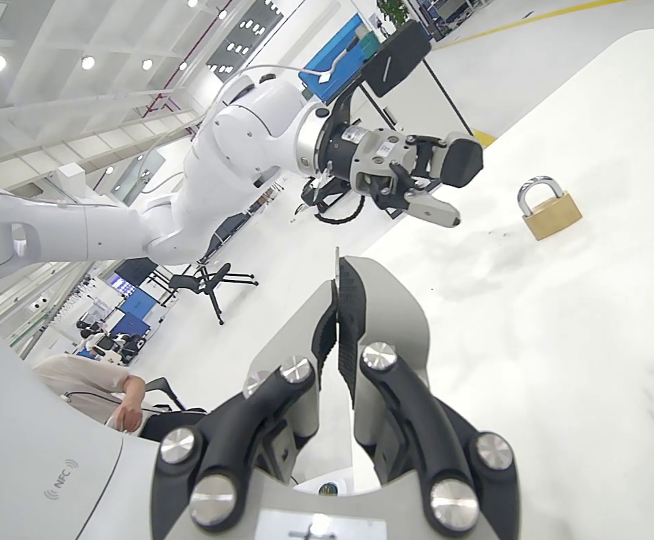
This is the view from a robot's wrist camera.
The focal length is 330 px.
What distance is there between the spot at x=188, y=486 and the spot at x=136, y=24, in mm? 5869 mm
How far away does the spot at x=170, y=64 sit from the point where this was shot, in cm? 538.1 cm
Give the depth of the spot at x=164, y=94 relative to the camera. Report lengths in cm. 551.0 cm
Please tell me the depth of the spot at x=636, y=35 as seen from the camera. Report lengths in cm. 43.3 cm
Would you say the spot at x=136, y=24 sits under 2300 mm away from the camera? no
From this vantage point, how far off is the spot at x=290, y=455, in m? 0.086 m
